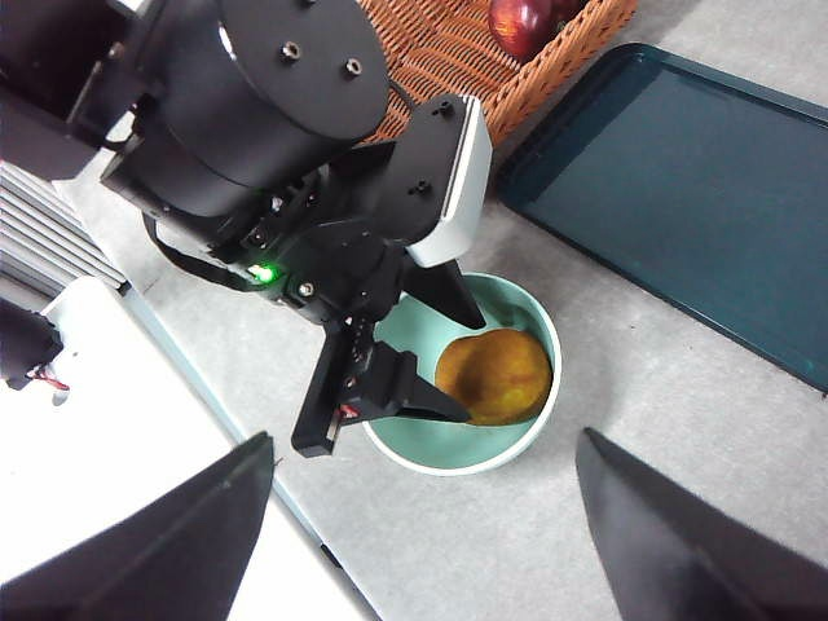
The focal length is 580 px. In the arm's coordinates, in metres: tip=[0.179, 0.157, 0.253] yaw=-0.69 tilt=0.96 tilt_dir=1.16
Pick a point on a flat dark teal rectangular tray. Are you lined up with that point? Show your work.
Flat dark teal rectangular tray: pixel (687, 181)
Where the gripper would land if lowered straight down: (579, 575)
Gap right in the picture ≈ 0.100 m
Gap up in the picture ≈ 0.231 m
Picture right, in the arm's axes = (cos(yaw), sin(yaw)) = (cos(-0.69), sin(-0.69)) = (0.771, -0.637)
Picture up, in the arm's axes = (-sin(yaw), cos(yaw)) = (0.637, 0.771)
Move = gap right × picture right + gap up × picture up = 0.100 × (0.771, -0.637) + 0.231 × (0.637, 0.771) = (0.224, 0.114) m
New position = tip + move = (0.179, 0.157) + (0.224, 0.114) = (0.403, 0.271) m
Distance to move = √(0.224² + 0.114²) = 0.251 m
Lined up (within 0.02 m)? 0.251 ≥ 0.02, so no
